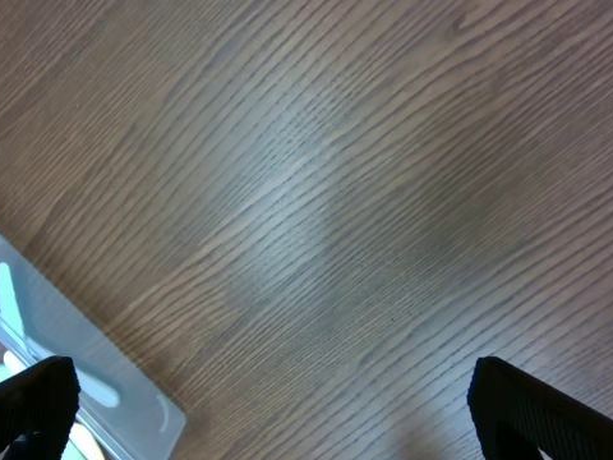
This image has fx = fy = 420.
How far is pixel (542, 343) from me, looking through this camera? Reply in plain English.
Pixel (542, 343) lies at roughly 13.6 inches from the camera.
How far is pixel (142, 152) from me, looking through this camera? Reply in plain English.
Pixel (142, 152) lies at roughly 14.0 inches from the camera.
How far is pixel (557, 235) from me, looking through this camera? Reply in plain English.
Pixel (557, 235) lies at roughly 13.1 inches from the camera.
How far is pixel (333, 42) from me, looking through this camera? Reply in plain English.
Pixel (333, 42) lies at roughly 12.9 inches from the camera.
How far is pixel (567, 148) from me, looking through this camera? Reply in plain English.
Pixel (567, 148) lies at roughly 12.7 inches from the camera.
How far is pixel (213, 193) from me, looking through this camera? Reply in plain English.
Pixel (213, 193) lies at roughly 14.0 inches from the camera.
